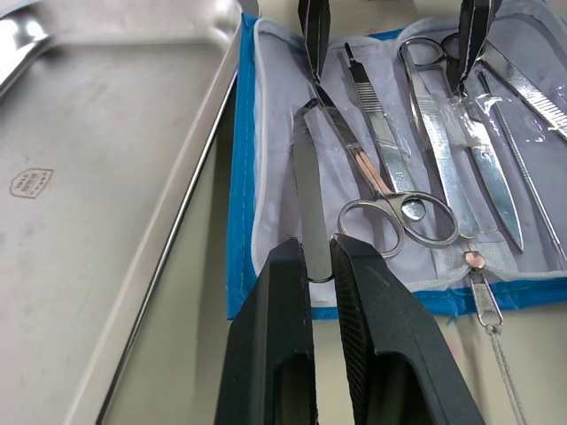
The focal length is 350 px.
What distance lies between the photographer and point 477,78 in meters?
0.177

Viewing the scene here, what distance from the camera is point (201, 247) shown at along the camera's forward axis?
0.513ft

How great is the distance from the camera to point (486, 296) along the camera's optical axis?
0.124m

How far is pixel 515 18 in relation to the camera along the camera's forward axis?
7.64 inches

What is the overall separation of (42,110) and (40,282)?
13.7cm

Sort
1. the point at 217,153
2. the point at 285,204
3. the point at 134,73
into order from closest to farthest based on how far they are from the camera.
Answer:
the point at 285,204
the point at 217,153
the point at 134,73

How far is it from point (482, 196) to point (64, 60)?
29.5 cm

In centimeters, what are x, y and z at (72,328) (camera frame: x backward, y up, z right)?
(-14.9, -5.1, -9.2)

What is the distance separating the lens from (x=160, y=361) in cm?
13.5

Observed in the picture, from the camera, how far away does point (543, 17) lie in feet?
0.617

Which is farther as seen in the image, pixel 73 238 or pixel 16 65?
pixel 16 65

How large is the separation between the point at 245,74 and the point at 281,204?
6.7 cm

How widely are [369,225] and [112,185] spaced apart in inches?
5.40

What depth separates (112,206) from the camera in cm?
18.1

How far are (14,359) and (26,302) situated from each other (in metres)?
0.025

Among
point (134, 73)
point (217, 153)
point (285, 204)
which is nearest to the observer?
point (285, 204)

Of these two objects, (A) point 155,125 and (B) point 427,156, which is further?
(A) point 155,125

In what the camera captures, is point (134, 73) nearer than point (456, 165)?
No

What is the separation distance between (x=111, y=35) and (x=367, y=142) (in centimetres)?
21.0

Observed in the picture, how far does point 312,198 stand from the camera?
0.405 ft

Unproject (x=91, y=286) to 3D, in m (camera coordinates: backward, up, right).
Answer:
(-0.158, -0.034, -0.088)

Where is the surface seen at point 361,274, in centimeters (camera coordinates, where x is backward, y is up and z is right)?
(-7.6, -1.4, 1.7)

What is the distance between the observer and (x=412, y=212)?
0.474 ft
